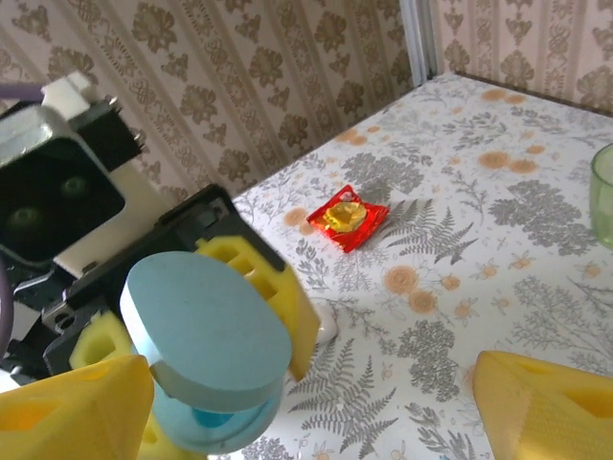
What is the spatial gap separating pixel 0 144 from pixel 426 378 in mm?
366

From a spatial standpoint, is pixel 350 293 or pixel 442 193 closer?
pixel 350 293

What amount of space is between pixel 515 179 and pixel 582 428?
50.5 centimetres

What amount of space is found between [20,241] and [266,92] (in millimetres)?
647

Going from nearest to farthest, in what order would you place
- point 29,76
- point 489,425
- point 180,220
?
1. point 489,425
2. point 180,220
3. point 29,76

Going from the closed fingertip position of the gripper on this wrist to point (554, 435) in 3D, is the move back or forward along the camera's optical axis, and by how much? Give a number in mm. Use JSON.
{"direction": "back", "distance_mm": 28}

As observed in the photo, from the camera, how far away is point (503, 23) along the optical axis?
609mm

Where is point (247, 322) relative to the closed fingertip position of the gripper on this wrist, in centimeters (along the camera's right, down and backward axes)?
(-2.0, -0.7, -2.1)

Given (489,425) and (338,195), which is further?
(338,195)

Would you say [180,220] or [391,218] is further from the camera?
[391,218]

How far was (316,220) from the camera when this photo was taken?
0.56 m

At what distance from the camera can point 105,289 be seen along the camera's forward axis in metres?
0.15

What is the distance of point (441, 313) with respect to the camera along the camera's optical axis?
402 mm

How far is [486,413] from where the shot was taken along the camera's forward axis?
0.09 metres

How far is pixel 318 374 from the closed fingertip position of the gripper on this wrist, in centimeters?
33.2

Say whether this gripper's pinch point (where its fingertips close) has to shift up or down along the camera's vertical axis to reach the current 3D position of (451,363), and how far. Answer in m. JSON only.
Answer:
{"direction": "down", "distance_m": 0.095}

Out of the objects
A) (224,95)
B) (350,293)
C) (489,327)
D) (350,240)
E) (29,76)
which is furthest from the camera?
(224,95)

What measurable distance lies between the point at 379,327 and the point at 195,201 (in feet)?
0.98

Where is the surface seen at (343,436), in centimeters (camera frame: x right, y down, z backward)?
(3.2, 19.5, -35.0)

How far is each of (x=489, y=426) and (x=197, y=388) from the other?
0.07m

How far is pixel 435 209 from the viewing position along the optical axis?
1.673 ft

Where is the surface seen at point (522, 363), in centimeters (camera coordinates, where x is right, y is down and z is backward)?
(4.7, 2.9, -8.1)

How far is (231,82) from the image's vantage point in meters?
0.68

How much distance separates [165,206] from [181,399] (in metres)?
0.11

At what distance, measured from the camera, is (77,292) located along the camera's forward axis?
151 millimetres

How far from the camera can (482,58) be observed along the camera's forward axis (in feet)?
2.25

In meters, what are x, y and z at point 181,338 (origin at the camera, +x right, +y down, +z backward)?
(-0.034, 0.029, -0.098)
